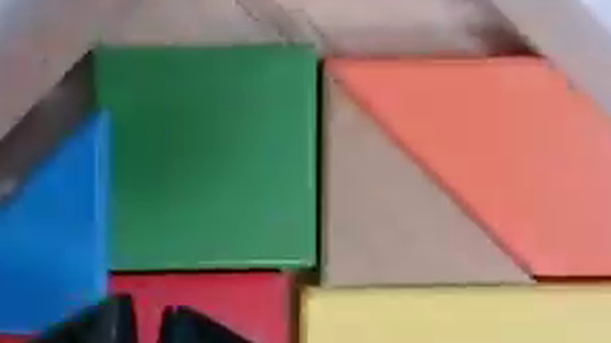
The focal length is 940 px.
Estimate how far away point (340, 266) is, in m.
0.147
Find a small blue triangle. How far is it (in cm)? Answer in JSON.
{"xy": [32, 266], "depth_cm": 14.6}
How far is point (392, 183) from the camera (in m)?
0.146
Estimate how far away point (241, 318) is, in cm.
14.9
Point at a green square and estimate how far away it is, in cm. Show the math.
Position in the image: (214, 124)
Edge pixels: (205, 47), (208, 269)
Size in pixels = √((208 - 205)² + (269 - 47)²) = 222 px
Physical size ≈ 3.4 cm
Depth = focal length · physical size / size in pixels = 940 · 3.4 / 222 = 14.4 cm
